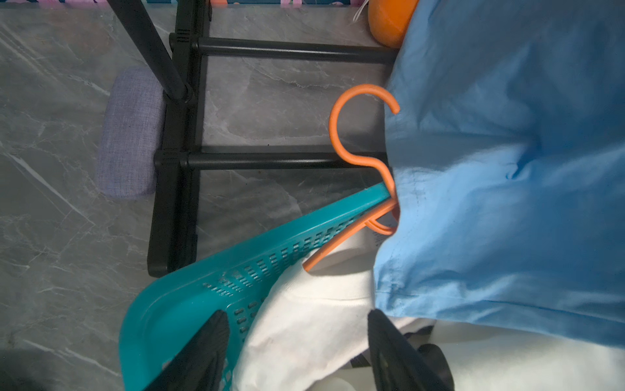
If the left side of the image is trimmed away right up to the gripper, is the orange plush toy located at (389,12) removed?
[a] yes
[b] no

[b] no

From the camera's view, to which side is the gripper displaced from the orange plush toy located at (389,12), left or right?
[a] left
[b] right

[a] left

